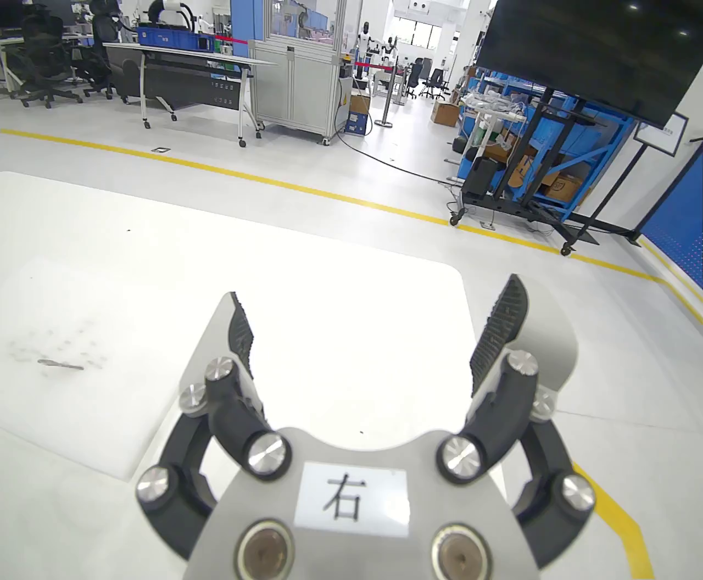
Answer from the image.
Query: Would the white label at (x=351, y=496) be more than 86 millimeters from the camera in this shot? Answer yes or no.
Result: no
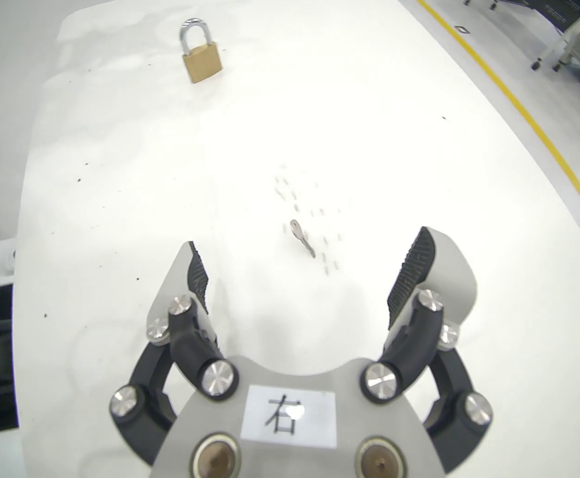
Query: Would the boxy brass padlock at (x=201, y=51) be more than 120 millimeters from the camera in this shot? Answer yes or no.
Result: yes
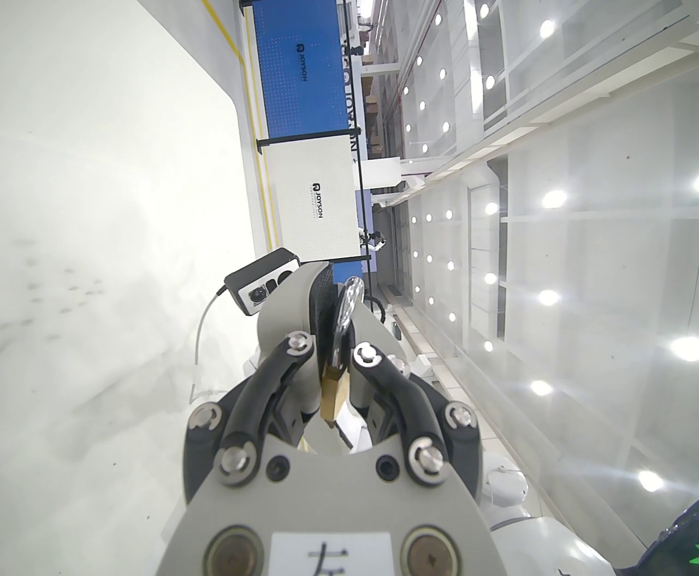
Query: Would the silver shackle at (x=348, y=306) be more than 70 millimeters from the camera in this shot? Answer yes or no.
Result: yes
